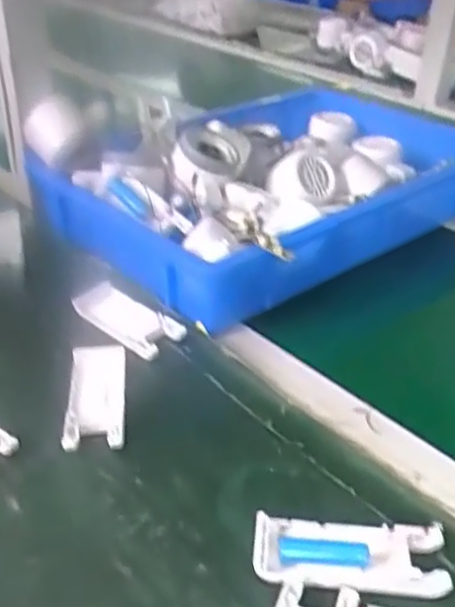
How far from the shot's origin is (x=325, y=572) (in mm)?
360

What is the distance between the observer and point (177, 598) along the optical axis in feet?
1.137

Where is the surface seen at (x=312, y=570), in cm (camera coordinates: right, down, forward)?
(4.7, 14.9, 36.0)

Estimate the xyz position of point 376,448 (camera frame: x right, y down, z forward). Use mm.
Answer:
(100, 97, 443)

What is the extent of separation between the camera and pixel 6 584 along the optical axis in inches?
13.72

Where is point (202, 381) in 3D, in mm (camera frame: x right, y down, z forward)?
(-19, 58, 497)

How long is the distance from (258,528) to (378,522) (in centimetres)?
7.1

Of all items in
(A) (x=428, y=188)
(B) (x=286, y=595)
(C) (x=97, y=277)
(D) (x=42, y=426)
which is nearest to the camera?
(B) (x=286, y=595)

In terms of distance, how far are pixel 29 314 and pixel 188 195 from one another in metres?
0.169

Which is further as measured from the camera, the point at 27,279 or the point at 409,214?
the point at 409,214

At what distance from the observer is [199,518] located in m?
0.398

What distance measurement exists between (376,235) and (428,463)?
0.260 metres

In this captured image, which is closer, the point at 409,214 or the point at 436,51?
the point at 409,214

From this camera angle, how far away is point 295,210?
600 millimetres

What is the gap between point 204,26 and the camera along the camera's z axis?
4.808 ft

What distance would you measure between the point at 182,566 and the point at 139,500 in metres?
0.055

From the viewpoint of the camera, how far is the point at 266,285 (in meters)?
0.547

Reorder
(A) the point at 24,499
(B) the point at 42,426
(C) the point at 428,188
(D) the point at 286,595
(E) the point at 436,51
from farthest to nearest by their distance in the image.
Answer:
(E) the point at 436,51 → (C) the point at 428,188 → (B) the point at 42,426 → (A) the point at 24,499 → (D) the point at 286,595

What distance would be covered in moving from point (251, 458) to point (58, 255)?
27.1cm

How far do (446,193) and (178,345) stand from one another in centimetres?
33.2

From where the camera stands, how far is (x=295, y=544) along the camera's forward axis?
367mm

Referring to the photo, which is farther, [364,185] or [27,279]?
[364,185]

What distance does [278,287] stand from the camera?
1.843ft
